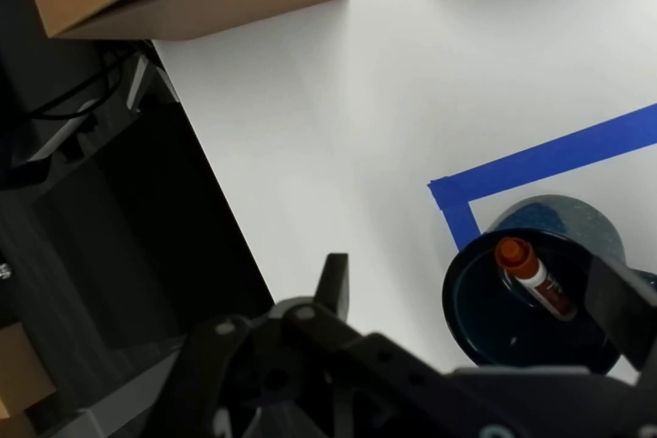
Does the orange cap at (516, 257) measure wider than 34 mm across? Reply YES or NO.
NO.
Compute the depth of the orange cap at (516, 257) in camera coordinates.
22.7 cm.
